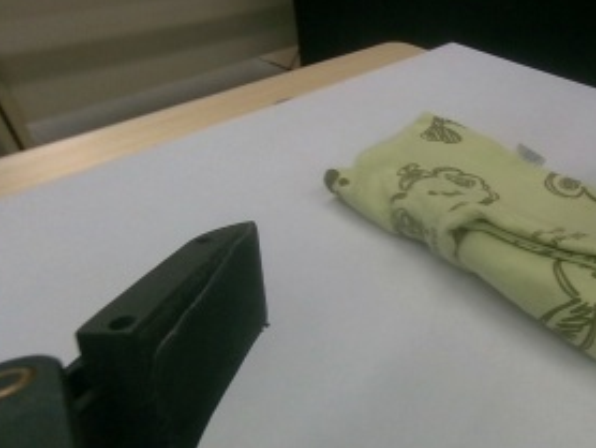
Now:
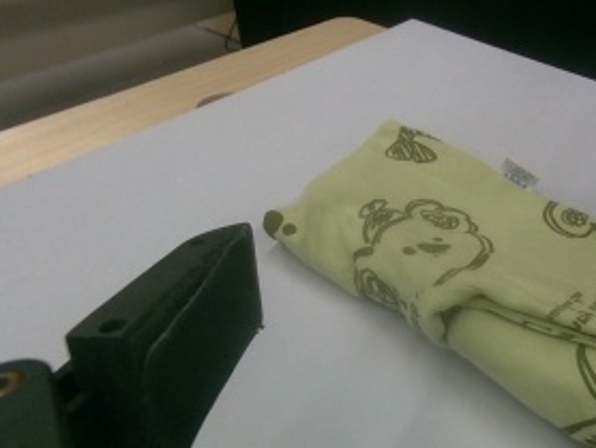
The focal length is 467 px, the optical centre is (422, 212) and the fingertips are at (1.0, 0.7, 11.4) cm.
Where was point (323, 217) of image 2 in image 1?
[370, 175]
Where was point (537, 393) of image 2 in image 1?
[521, 290]
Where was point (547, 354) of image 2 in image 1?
[531, 263]
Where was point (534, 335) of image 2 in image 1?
[523, 251]
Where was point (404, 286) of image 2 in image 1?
[427, 215]
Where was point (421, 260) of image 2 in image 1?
[441, 198]
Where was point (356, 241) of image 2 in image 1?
[394, 189]
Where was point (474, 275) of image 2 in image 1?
[480, 205]
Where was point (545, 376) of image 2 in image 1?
[527, 276]
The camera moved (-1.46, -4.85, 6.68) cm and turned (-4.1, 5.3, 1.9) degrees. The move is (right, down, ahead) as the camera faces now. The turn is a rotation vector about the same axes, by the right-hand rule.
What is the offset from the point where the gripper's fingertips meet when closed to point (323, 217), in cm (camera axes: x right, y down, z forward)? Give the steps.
In image 1: (370, 175)
Lens distortion: small
With the camera's turn undone = (370, 175) rotated by (4.1, -5.3, -1.9) degrees = (323, 143)
Parallax in y = 143 - 217 = -74 px
Pixels from centre = 143 - 212 = -69 px
Depth = (focal length * move down - pixels from centre * move ahead) / parallax = (467 * (-4.85) - (-69) * 6.68) / (-74) = (-2264.95 - (-460.92)) / (-74) = -1804.03 / (-74) = 24.4 cm
Right of the camera = (x - centre x) * depth / focal length = (323 - 422) * 24.4 / 467 = -5.2 cm
Down from the camera = (y - centre y) * depth / focal length = (217 - 212) * 24.4 / 467 = 0.3 cm
From the fingertips = (right, down, depth) - fingertips = (-5.2, 0.3, 24.4) - (1.0, 0.7, 11.4) = (-6.2, -0.4, 13.0) cm
Would the fingertips close on that exact spot? no
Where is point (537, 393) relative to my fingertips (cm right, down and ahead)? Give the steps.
In image 1: (521, 290)
Lens distortion: small
With the camera's turn undone = (521, 290) rotated by (4.1, -5.3, -1.9) degrees = (478, 253)
Parallax in y = 253 - 393 = -140 px
Pixels from centre = 253 - 212 = 41 px
Depth = (focal length * move down - pixels from centre * move ahead) / parallax = (467 * (-4.85) - 41 * 6.68) / (-140) = (-2264.95 - 273.88) / (-140) = -2538.83 / (-140) = 18.1 cm
Right of the camera = (x - centre x) * depth / focal length = (537 - 422) * 18.1 / 467 = 4.5 cm
Down from the camera = (y - centre y) * depth / focal length = (393 - 212) * 18.1 / 467 = 7.0 cm
From the fingertips = (right, down, depth) - fingertips = (4.5, 7.0, 18.1) - (1.0, 0.7, 11.4) = (3.5, 6.3, 6.7) cm
Would the fingertips close on that exact spot? no
